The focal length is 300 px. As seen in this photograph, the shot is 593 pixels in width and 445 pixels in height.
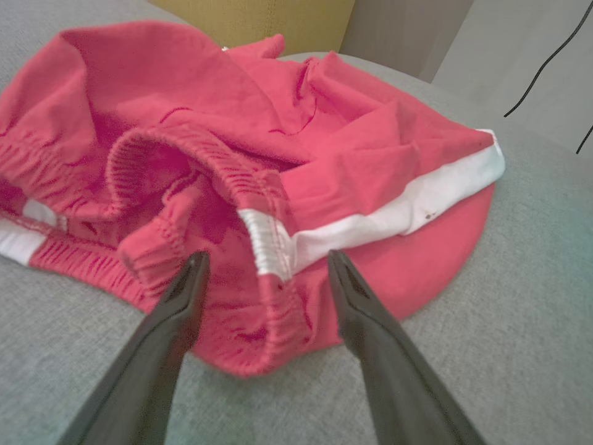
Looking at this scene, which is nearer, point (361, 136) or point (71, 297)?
point (71, 297)

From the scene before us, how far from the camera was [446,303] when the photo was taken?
151 mm

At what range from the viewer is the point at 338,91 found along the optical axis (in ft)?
0.585

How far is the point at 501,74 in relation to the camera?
814 mm

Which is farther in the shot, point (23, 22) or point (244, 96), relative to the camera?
point (23, 22)

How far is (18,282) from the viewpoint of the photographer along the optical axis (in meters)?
0.106

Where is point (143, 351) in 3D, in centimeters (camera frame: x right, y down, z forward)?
(-3.5, 2.9, 6.4)

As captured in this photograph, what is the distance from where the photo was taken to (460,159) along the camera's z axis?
0.193 m

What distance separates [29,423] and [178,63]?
16.1 cm

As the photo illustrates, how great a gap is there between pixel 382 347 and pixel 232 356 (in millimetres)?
46

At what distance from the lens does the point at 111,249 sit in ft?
0.381

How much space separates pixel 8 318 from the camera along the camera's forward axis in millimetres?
96

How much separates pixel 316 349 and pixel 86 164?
0.117m

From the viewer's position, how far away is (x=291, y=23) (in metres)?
0.531

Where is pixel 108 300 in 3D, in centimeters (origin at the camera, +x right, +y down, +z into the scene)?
(-7.3, 3.0, 10.9)

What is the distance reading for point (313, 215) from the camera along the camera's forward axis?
0.396 ft

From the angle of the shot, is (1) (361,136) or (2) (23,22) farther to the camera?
(2) (23,22)

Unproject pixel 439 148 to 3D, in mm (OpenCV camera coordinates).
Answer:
(81, -42, 181)

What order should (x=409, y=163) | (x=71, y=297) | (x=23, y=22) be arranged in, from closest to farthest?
(x=71, y=297), (x=409, y=163), (x=23, y=22)

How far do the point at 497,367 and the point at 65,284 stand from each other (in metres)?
0.183

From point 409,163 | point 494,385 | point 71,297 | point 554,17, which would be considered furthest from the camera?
point 554,17

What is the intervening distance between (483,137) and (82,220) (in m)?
0.228

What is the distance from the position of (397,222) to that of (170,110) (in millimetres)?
119
